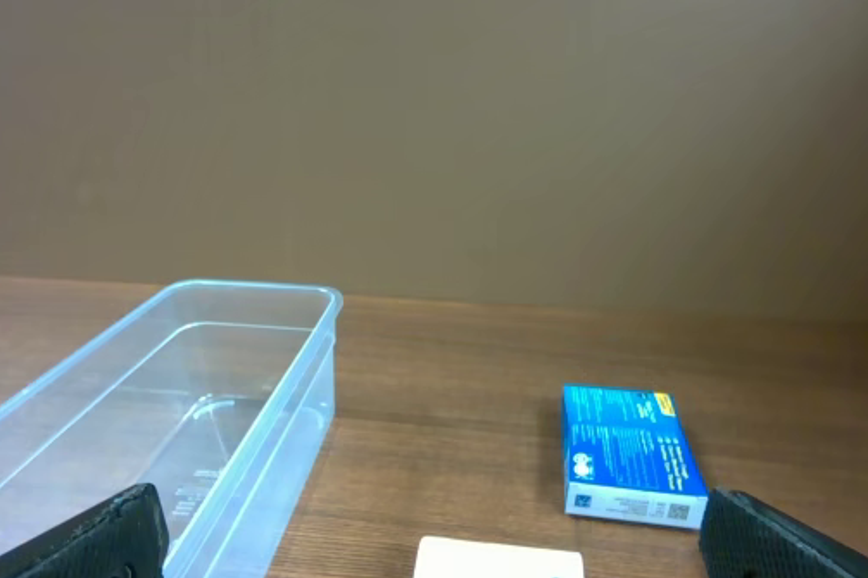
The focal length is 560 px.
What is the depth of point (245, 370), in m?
0.440
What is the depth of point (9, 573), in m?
0.062
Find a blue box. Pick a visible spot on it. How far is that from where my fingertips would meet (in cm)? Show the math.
Where the fingertips would meet: pixel (447, 514), depth ≈ 9.5 cm
Blue box: pixel (632, 473), depth ≈ 34.3 cm
Forward = object depth − fingertip depth = 34.3 − 9.5 = 24.8 cm
Right of the fingertips ≈ 11.3 cm
Down from the fingertips ≈ 6.7 cm
Total distance = √(forward² + right² + down²) = √(24.8² + 11.3² + 6.7²) = 28.1 cm
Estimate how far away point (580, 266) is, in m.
0.603
